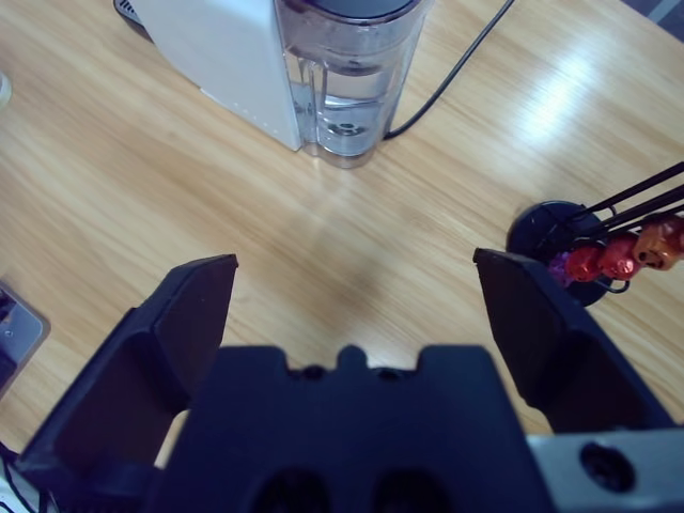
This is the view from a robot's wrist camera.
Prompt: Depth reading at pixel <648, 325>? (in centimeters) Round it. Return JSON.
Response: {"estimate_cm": 32}

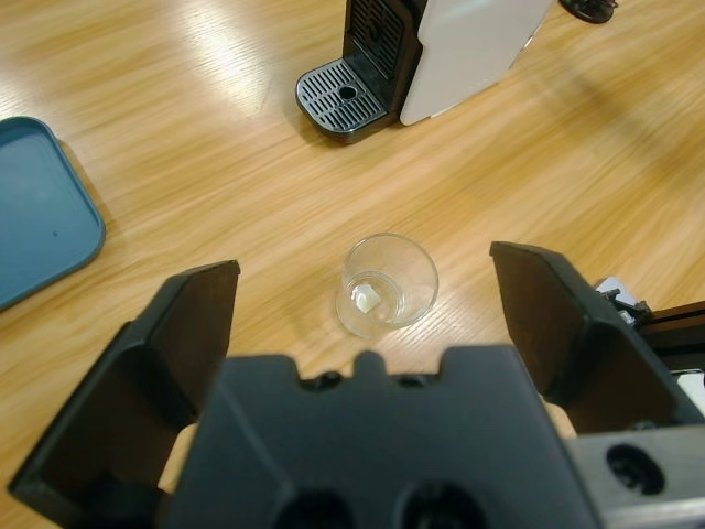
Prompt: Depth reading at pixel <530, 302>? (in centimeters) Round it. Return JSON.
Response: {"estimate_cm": 10}

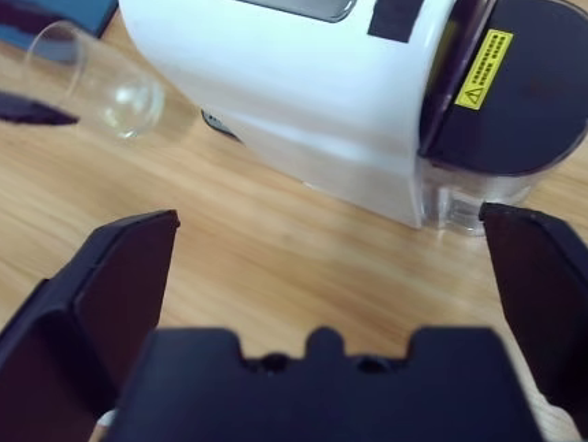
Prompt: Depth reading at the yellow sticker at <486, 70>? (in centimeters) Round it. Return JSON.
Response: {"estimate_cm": 21}

